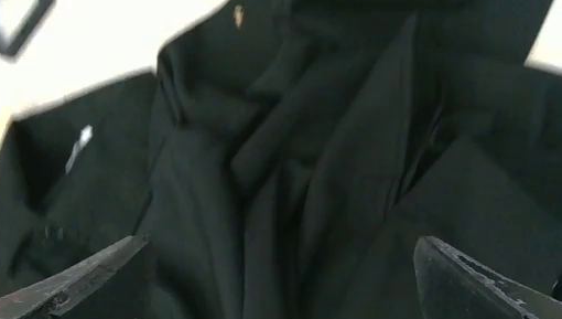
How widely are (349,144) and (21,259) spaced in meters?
0.26

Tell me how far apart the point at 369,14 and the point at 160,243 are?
19.1 cm

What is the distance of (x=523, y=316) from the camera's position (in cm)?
8.1

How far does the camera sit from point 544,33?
0.28 meters

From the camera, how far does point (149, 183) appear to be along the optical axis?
320 mm

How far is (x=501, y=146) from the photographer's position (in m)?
0.26

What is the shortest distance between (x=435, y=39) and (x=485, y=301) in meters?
0.21

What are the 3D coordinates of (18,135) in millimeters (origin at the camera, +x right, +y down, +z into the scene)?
(-210, -19, 384)

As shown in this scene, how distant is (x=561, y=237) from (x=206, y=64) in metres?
0.24

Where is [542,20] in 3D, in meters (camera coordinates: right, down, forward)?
(0.152, -0.081, 0.275)

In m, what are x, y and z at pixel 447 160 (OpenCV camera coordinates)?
(0.086, 0.001, 0.244)

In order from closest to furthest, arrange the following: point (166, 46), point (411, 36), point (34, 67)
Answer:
1. point (411, 36)
2. point (166, 46)
3. point (34, 67)

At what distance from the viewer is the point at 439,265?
0.12 metres

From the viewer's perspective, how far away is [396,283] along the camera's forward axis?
268 mm

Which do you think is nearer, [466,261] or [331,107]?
[466,261]

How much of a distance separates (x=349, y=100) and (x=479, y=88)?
2.94 inches

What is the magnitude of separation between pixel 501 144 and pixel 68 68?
1.102 ft

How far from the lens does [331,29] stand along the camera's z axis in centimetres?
27.8

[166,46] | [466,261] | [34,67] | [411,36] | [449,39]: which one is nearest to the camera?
[466,261]

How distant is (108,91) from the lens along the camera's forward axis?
37.5 centimetres

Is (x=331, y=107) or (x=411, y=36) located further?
(x=331, y=107)

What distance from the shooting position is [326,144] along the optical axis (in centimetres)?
27.2
